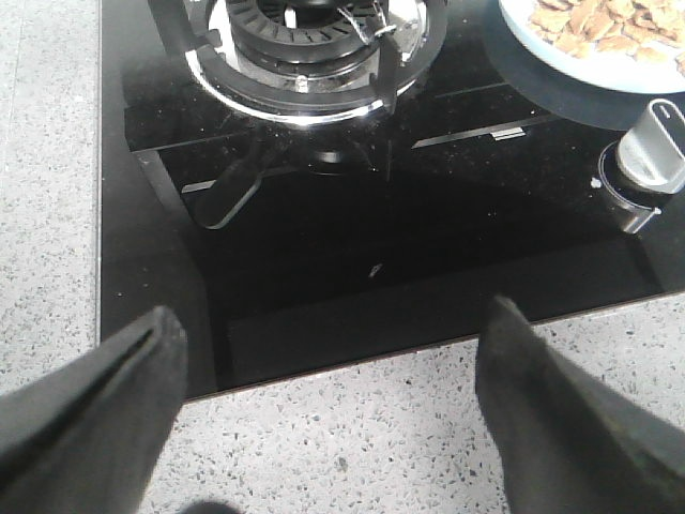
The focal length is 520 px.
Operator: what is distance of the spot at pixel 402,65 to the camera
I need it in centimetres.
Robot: I'd say 35.0 cm.
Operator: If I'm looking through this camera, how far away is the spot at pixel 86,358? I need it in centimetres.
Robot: It's about 8.4 cm away.
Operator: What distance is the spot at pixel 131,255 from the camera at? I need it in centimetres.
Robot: The depth is 29.3 cm.
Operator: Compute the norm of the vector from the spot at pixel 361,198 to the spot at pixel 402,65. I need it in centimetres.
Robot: Close to 10.4 cm.
